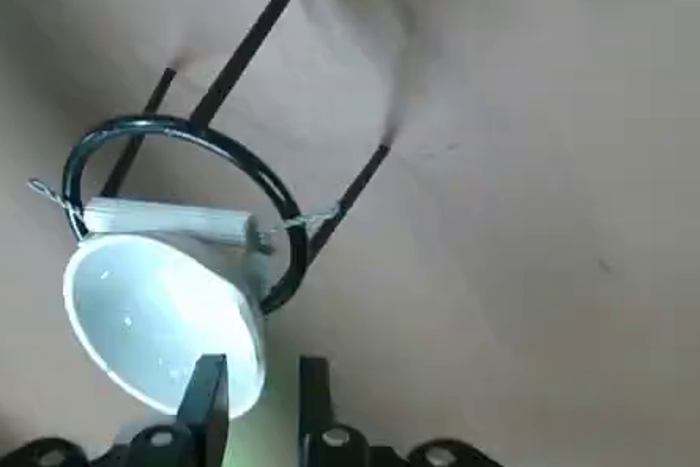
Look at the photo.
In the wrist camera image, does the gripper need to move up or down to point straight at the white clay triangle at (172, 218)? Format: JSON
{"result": "up"}
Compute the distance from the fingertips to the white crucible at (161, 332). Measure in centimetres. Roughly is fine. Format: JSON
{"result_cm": 4}
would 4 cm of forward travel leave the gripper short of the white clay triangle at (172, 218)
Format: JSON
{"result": false}
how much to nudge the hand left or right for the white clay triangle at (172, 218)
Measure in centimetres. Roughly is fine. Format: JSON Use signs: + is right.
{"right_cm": -3}
